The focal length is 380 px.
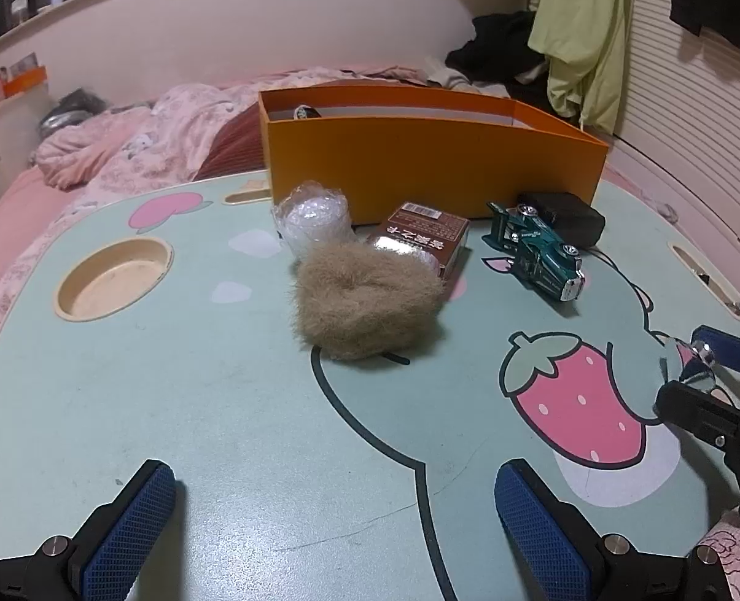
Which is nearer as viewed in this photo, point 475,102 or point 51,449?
point 51,449

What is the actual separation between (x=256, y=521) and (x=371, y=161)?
0.564ft

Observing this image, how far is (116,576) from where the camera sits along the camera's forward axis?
53 mm

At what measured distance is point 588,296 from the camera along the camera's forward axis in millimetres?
189

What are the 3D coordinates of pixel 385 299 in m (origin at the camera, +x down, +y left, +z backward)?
(0.000, -0.006, -0.134)

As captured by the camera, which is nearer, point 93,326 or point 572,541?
point 572,541

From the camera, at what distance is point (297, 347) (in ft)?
0.48

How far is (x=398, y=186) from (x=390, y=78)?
1.21 meters

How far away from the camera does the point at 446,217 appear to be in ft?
0.65

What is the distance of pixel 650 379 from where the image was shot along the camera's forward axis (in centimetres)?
14.6

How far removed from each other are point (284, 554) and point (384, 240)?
0.438ft

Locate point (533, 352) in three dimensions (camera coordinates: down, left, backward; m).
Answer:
(0.021, -0.071, -0.153)

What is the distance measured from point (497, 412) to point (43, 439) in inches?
7.09

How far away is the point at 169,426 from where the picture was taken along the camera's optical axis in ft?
0.38

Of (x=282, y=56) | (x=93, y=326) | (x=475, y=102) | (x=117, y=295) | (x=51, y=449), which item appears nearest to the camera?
(x=51, y=449)

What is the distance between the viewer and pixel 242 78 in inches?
44.29

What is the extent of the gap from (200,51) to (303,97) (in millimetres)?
1154

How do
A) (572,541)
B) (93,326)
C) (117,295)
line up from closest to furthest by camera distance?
(572,541) < (93,326) < (117,295)

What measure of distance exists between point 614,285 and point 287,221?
0.635 feet

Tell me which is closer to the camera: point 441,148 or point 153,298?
point 153,298

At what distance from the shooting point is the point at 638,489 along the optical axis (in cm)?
10.4

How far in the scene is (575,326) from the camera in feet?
0.56

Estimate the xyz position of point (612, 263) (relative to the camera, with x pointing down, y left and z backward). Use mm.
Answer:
(-31, -167, -223)
